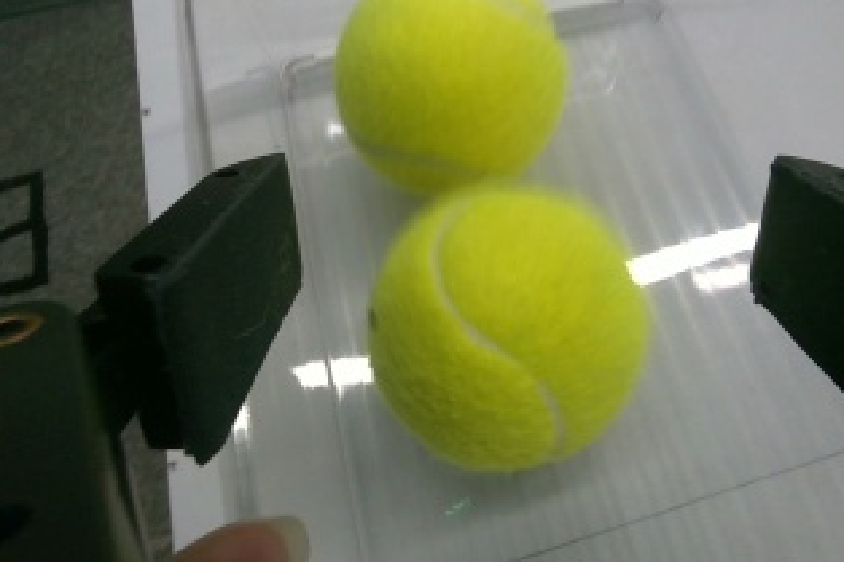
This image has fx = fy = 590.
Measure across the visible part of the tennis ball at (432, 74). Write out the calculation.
Physical size: about 6.3 cm
Opposite edges: (336, 98), (561, 44)
Size in pixels = sqrt((561 - 336)^2 + (98 - 44)^2) = 231 px
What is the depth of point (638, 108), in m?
0.21
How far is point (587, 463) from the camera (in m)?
0.16
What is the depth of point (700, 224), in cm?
19.4
